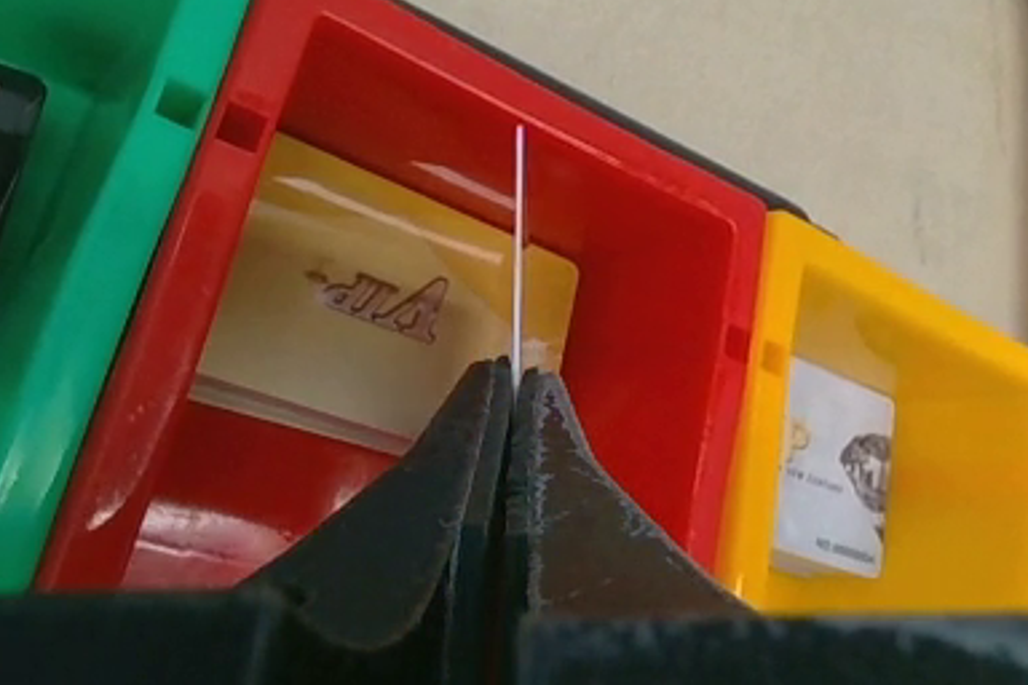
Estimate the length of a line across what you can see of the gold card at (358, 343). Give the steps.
Physical size: about 5.6 cm
Endpoints: (329, 434), (409, 190)
Apparent size = sqrt((409 - 329)^2 + (434 - 190)^2) = 257 px
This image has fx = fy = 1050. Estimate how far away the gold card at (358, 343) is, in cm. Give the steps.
Depth = focal length * physical size / apparent size = 1050 * 5.6 / 257 = 22.9 cm
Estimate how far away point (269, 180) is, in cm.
21.9
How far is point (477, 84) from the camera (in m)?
0.196
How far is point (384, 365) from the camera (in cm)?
22.6
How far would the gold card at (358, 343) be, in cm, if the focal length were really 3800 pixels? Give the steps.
Depth = focal length * physical size / apparent size = 3800 * 5.6 / 257 = 82.8 cm
